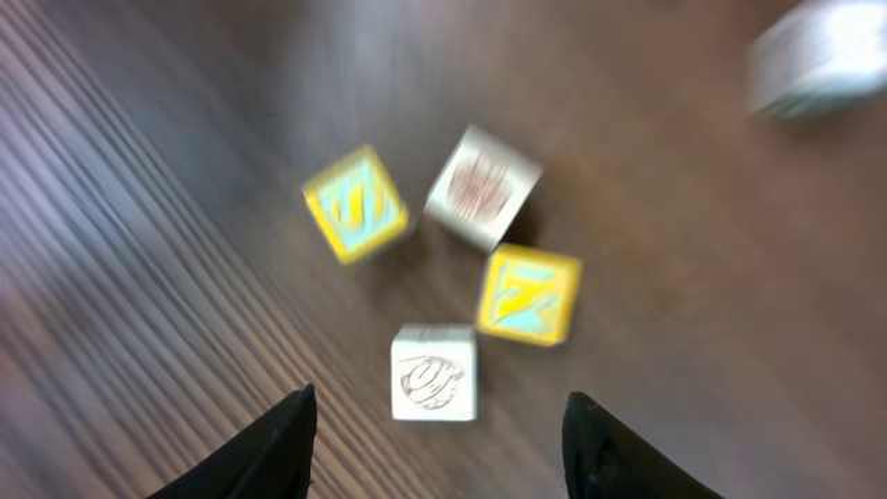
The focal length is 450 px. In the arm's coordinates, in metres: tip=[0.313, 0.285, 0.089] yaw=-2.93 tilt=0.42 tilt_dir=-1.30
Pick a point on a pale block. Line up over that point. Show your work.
Pale block: pixel (433, 347)
Spot straight below the gripper: (444, 342)
Error right in the image ≈ -0.005 m
Error up in the image ≈ -0.002 m
Image right, in the arm's axes = (cos(yaw), sin(yaw)) = (cos(-2.93), sin(-2.93)) = (-0.978, -0.210)
Image up, in the arm's axes = (-sin(yaw), cos(yaw)) = (0.210, -0.978)
Move = error right × image right + error up × image up = -0.005 × (-0.978, -0.210) + (-0.002) × (0.210, -0.978) = (0.004, 0.003) m
Target = tip + move = (0.313, 0.285) + (0.004, 0.003) = (0.317, 0.288) m
Distance to move = √(0.004² + 0.003²) = 0.005 m
Already lined up (within 0.02 m)? 0.005 < 0.02, so yes
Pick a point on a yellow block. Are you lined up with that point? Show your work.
Yellow block: pixel (531, 282)
Spot straight below the gripper: (444, 342)
Error right in the image ≈ 0.030 m
Error up in the image ≈ 0.022 m
Image right, in the arm's axes = (cos(yaw), sin(yaw)) = (cos(-2.93), sin(-2.93)) = (-0.978, -0.210)
Image up, in the arm's axes = (-sin(yaw), cos(yaw)) = (0.210, -0.978)
Move = error right × image right + error up × image up = 0.030 × (-0.978, -0.210) + 0.022 × (0.210, -0.978) = (-0.025, -0.028) m
Target = tip + move = (0.313, 0.285) + (-0.025, -0.028) = (0.288, 0.257) m
Distance to move = √((-0.025)² + (-0.028)²) = 0.038 m
Lined up (within 0.02 m)? 0.038 ≥ 0.02, so no
